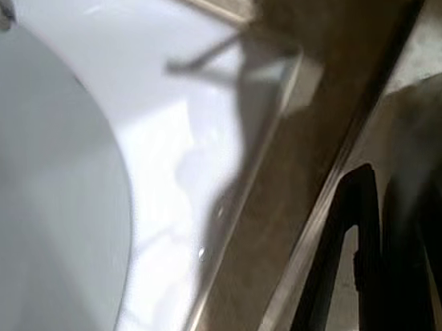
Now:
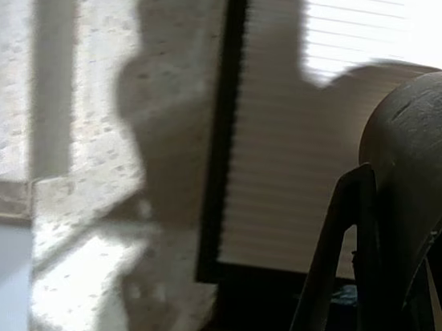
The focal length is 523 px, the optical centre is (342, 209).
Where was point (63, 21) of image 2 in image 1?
out of view
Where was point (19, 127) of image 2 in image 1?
out of view
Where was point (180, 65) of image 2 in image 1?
out of view
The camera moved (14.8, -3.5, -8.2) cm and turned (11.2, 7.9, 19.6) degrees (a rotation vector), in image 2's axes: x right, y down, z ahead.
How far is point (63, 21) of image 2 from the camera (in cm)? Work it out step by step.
Same point in image 1: out of view, so can't triangulate
Depth ~ 25.2 cm
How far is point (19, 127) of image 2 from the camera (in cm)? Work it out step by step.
Same point in image 1: out of view, so can't triangulate
Depth ~ 23.0 cm
